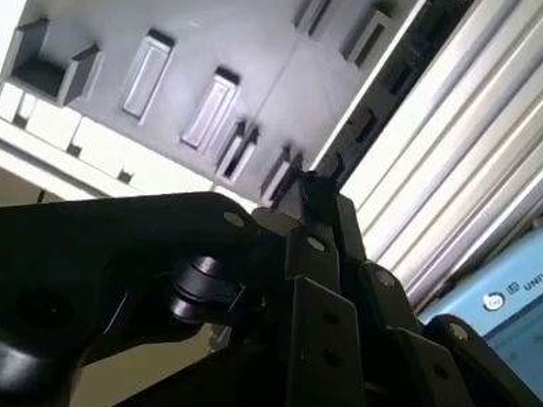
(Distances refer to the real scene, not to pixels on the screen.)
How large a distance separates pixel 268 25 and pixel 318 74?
0.044m

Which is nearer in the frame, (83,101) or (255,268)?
(255,268)

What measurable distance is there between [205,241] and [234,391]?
3.0 centimetres

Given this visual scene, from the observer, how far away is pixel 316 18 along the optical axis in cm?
34.4

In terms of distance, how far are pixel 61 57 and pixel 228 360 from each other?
0.328m

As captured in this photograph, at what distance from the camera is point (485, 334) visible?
0.418 m

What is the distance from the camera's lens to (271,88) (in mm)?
367

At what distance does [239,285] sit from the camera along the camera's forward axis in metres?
0.108

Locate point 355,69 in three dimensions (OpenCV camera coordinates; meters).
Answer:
(0.055, -0.087, 0.359)

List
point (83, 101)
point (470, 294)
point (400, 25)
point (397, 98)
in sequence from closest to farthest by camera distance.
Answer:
point (397, 98), point (400, 25), point (83, 101), point (470, 294)

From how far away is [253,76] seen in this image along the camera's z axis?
363mm

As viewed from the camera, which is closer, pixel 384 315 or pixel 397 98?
pixel 384 315

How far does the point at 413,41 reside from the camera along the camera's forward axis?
0.505 ft

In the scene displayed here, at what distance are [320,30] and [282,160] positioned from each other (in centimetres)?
8.8

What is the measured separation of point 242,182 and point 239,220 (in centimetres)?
28.4

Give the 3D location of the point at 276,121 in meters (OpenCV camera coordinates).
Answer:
(0.004, -0.055, 0.376)

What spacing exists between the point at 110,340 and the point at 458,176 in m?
0.353

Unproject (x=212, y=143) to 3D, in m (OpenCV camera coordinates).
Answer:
(-0.040, -0.041, 0.383)

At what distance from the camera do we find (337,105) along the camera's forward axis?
37.0 cm

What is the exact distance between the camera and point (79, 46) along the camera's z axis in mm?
359

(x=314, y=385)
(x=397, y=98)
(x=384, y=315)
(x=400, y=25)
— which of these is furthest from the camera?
(x=400, y=25)

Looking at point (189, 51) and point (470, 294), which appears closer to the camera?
point (189, 51)

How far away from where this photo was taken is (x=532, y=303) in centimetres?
40.4
